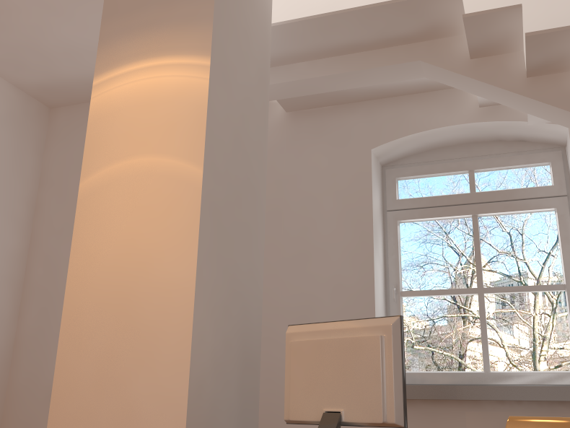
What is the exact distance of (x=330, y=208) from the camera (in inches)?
179

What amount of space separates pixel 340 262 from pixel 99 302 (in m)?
2.06

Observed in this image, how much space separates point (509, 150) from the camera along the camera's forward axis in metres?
4.56

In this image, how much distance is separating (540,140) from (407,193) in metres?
2.21

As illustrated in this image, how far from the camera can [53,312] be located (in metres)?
5.13

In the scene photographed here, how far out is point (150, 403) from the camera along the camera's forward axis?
2.49 metres

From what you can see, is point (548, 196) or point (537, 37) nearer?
point (537, 37)

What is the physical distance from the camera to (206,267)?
2.67 meters

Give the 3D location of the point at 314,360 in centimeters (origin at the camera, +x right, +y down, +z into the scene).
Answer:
(11, 55, 241)

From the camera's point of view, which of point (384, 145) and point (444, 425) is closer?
point (444, 425)

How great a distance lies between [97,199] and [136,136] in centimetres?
33

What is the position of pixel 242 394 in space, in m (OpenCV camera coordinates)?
(-0.19, 0.80, 2.89)

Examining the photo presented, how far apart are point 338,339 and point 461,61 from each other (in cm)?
215

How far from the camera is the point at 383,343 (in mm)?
2249

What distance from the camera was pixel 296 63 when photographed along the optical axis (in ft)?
13.7

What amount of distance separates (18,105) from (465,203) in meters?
3.75

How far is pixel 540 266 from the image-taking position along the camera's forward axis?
19.5 feet

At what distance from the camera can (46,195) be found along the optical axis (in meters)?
5.51

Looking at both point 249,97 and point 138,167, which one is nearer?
point 138,167

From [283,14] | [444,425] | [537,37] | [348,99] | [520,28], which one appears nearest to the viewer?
[537,37]

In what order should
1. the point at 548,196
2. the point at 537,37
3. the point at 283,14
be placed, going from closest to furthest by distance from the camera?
the point at 537,37
the point at 548,196
the point at 283,14

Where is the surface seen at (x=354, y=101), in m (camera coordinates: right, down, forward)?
(0.51, -0.83, 4.70)

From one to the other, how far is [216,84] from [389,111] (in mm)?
2013
